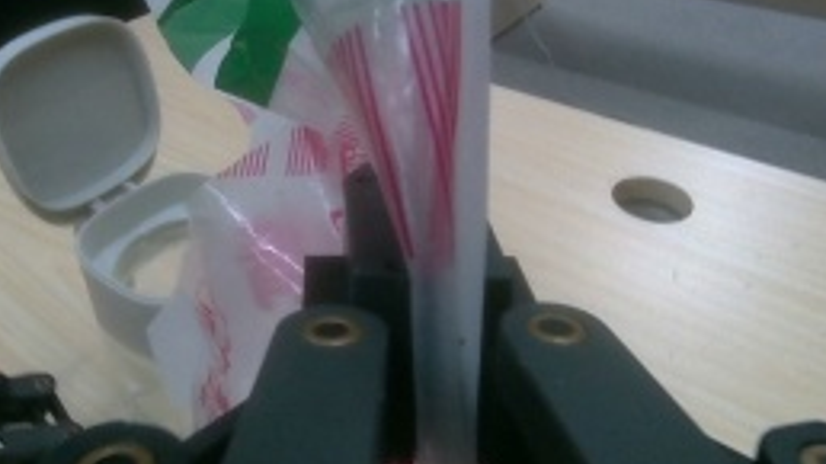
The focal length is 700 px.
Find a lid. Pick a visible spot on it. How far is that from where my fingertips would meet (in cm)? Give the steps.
Where the fingertips would meet: at (389, 206), depth ≈ 11.2 cm
Lid: at (65, 81), depth ≈ 28.3 cm
Ahead = object depth - fingertip depth = 28.3 - 11.2 = 17.1 cm
Right of the fingertips ≈ -11.8 cm
Down from the fingertips ≈ -4.1 cm
Total distance = sqrt(ahead^2 + right^2 + down^2) = sqrt(17.1^2 + (-11.8)^2 + (-4.1)^2) = 21.2 cm
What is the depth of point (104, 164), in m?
0.31
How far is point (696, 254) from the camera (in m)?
0.41
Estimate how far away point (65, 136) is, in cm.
29.1
